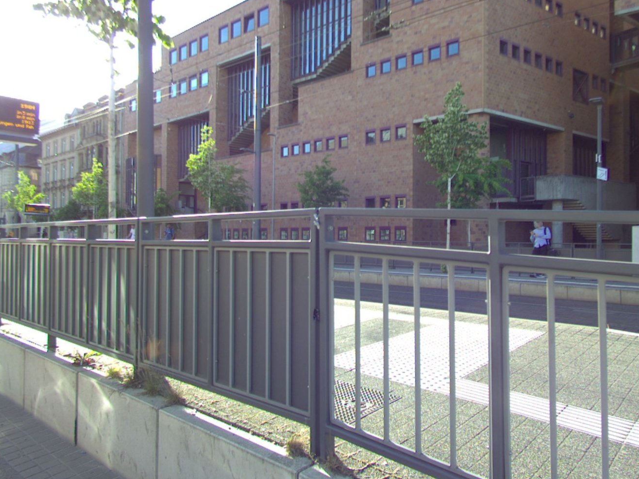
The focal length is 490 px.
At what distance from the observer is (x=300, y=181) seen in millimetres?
36902

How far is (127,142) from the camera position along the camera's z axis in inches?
2189

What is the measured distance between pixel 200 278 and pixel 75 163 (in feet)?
189

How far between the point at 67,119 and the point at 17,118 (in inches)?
2659

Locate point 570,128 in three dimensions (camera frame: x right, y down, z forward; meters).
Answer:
(16.94, -7.27, 32.39)

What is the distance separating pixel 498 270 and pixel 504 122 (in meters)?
18.4

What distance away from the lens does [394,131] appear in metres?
31.1

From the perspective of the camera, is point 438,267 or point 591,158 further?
point 591,158

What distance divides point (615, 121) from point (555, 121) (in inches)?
382

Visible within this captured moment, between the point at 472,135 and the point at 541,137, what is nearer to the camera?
the point at 472,135

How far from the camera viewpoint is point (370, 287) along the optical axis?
1355 centimetres

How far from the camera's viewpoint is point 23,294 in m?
4.20

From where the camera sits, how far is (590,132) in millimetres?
33887

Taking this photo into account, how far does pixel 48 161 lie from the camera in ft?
236

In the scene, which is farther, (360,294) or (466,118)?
(466,118)

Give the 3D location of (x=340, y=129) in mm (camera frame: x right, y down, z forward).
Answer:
(1527, -7536, 34106)

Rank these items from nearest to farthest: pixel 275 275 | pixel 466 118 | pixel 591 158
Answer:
pixel 466 118
pixel 275 275
pixel 591 158

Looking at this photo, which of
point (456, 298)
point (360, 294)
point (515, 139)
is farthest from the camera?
point (515, 139)

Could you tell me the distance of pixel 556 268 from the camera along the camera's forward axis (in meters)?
13.3

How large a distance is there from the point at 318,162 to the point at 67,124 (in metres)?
49.5

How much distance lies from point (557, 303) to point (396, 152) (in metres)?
22.1

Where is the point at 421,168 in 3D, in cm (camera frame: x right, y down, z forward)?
(653, -442, 3095)

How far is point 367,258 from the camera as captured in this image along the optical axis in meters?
17.6
